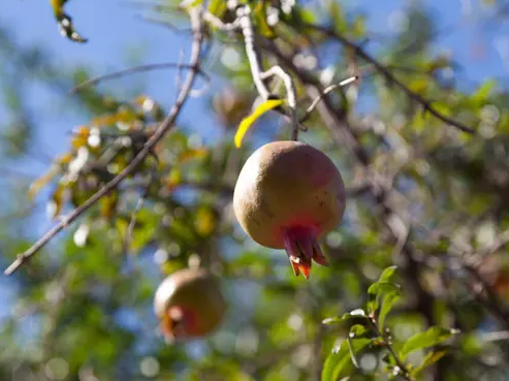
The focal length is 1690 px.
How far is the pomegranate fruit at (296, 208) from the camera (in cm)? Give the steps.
Opposite edges: (296, 141), (296, 275)
Real size ≈ 10.8 cm
Size in the image = 275 − 141 = 134 px
Distance from the camera = focal length × real size ÷ size in the image = 1690 × 10.8 ÷ 134 = 136.2 cm
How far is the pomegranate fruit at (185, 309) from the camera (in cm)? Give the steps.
Opposite edges: (188, 268), (188, 338)
Real size ≈ 7.2 cm
Size in the image = 338 − 268 = 70 px
Distance from the camera = focal length × real size ÷ size in the image = 1690 × 7.2 ÷ 70 = 173.8 cm
